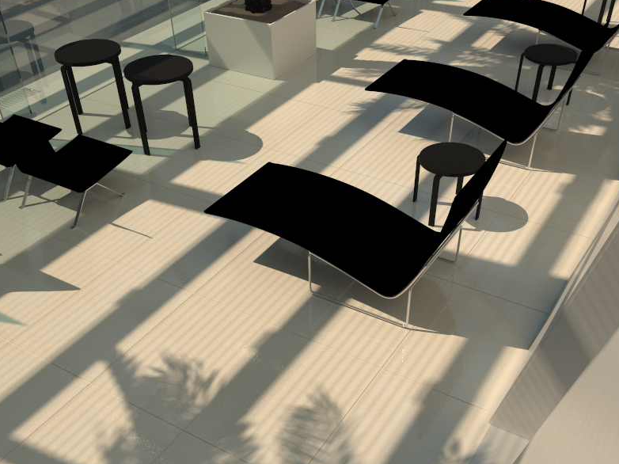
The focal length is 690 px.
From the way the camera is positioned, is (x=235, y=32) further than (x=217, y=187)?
Yes

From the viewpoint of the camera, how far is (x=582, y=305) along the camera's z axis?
3479 millimetres

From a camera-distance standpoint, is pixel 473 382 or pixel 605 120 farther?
pixel 605 120

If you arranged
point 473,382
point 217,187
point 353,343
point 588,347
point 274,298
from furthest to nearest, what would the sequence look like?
point 217,187
point 274,298
point 353,343
point 473,382
point 588,347

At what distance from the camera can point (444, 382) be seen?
14.9 ft

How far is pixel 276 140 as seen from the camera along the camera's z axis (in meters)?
7.51

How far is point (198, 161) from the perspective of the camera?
23.5 feet

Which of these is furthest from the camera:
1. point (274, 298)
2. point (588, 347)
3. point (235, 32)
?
point (235, 32)

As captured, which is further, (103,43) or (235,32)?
(235,32)

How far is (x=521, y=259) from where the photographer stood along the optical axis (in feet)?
18.6

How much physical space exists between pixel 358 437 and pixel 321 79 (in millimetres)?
5591

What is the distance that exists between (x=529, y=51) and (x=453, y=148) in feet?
8.12

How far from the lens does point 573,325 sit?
11.7 feet

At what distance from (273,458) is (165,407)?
2.78 feet

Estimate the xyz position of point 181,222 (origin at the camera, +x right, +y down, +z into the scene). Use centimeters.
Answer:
(-114, -7, 624)

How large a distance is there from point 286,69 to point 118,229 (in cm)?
371

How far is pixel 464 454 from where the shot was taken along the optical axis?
4034 millimetres

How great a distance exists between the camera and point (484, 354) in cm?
475

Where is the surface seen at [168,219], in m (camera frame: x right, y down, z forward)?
(-1.27, -0.10, 6.28)

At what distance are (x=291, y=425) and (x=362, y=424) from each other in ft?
1.48

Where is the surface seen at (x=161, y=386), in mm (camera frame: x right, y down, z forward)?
(-1005, 1034, 4558)

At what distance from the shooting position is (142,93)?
8.61 metres

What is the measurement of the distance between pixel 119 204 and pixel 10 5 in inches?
101
